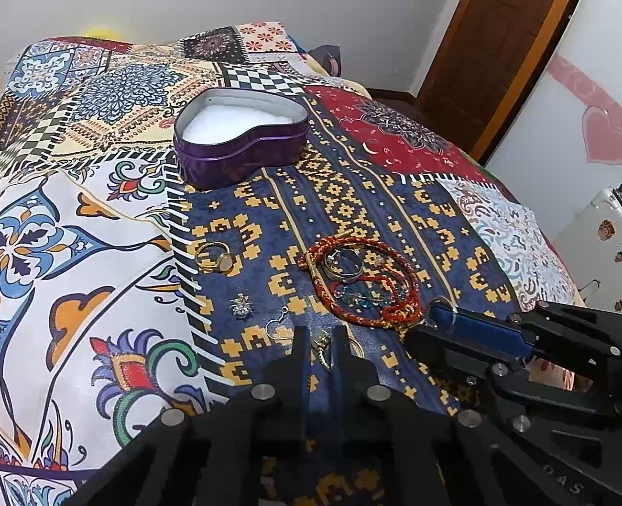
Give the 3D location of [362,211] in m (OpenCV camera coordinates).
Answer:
(0.033, -0.026, 0.183)

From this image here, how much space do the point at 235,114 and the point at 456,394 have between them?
0.794 ft

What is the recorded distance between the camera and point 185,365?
3.74 inches

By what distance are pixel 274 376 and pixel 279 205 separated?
0.112 metres

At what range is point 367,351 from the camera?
0.409 feet

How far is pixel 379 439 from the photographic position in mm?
62

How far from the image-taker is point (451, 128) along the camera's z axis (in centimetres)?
171.1

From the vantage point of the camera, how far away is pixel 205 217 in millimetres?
168

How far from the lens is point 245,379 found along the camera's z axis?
107 mm

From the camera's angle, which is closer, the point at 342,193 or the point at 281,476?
the point at 281,476

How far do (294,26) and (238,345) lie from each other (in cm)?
163.9

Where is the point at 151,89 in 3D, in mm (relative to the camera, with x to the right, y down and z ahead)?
(-167, -169, 238)

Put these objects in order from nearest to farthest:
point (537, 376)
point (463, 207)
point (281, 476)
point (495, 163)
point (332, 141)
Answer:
1. point (281, 476)
2. point (537, 376)
3. point (463, 207)
4. point (332, 141)
5. point (495, 163)

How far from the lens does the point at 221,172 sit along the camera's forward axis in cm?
17.8

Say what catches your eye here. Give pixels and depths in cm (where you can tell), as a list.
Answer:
- red braided bracelet (360, 279)
- gold ring (217, 255)
- wooden door (504, 39): 112.2 cm
- small crystal stud (242, 306): 13.2 cm
- purple heart-shaped tin (241, 140): 17.2 cm
- gold earring (322, 342): 12.5 cm

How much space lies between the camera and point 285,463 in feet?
0.278

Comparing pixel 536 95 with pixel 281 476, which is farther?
pixel 536 95

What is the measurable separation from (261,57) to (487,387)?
70.4cm
